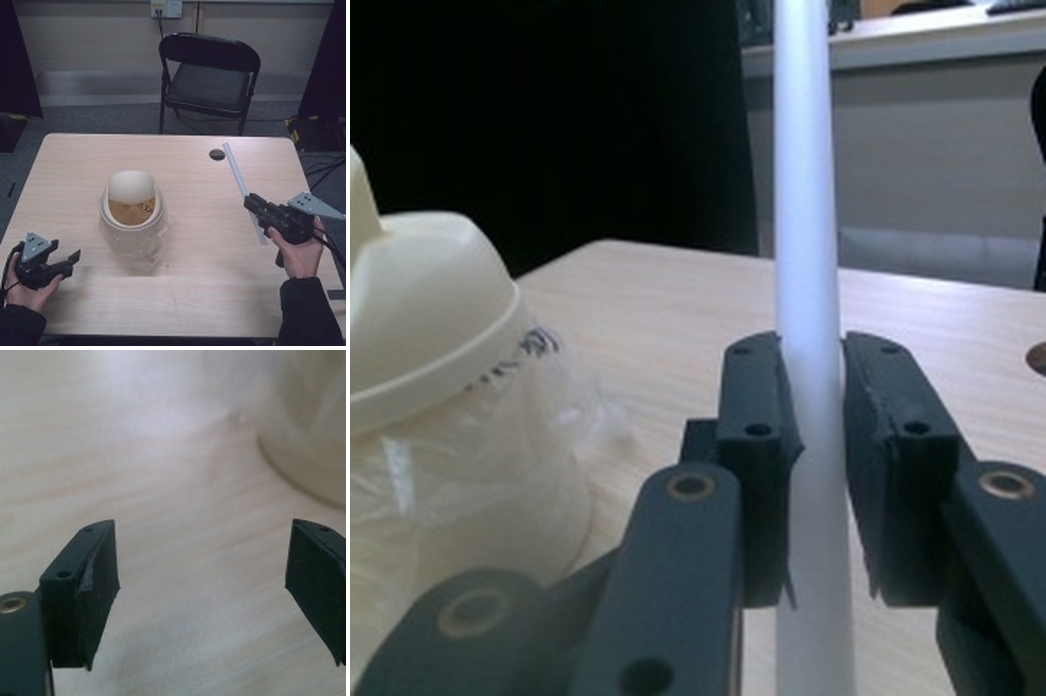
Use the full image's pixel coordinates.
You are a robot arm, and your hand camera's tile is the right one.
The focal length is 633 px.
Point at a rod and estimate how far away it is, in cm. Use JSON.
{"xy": [806, 219], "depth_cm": 11.6}
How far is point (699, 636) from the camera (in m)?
0.050
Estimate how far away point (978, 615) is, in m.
0.068
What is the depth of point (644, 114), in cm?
128.8
